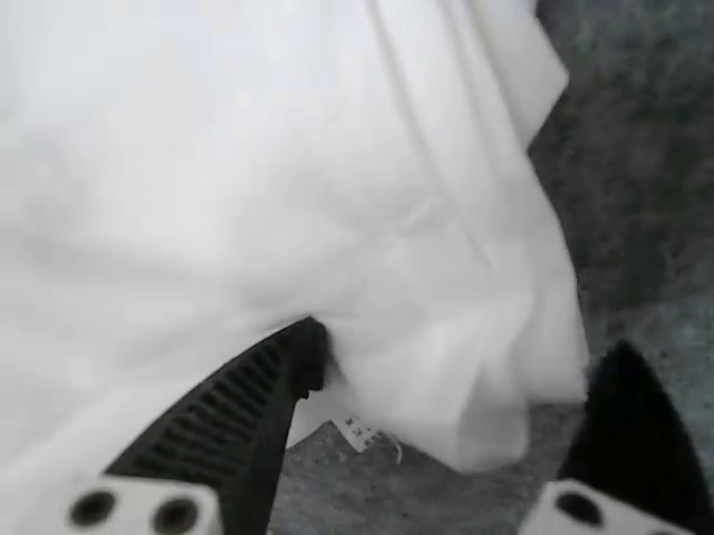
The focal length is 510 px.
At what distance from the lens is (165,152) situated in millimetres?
120

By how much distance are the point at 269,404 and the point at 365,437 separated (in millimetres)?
46

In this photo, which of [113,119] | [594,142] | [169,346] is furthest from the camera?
[169,346]

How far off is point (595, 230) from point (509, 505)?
8.8 centimetres

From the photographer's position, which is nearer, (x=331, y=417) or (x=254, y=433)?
(x=254, y=433)

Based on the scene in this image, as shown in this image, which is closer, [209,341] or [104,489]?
[104,489]

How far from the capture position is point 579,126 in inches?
3.83

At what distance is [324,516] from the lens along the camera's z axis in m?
0.151

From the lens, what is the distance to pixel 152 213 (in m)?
0.125

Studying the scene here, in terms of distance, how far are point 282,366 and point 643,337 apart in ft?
0.274

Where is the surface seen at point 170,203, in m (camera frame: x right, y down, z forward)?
(-0.044, -0.014, 0.124)

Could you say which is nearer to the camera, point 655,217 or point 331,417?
point 655,217

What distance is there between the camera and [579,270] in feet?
0.370

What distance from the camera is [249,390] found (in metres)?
0.100

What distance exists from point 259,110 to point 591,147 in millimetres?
70

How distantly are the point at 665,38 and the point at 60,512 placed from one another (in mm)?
122

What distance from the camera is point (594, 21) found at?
8.8cm

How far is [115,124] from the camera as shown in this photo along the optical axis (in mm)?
120

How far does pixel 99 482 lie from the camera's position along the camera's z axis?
0.075 metres

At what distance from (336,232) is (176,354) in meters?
0.059

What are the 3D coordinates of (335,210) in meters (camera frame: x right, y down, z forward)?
(-0.004, -0.012, 0.119)

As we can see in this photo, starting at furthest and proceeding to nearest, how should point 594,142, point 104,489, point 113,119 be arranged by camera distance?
point 113,119
point 594,142
point 104,489

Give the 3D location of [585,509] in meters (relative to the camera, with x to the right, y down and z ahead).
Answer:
(0.034, 0.036, 0.074)
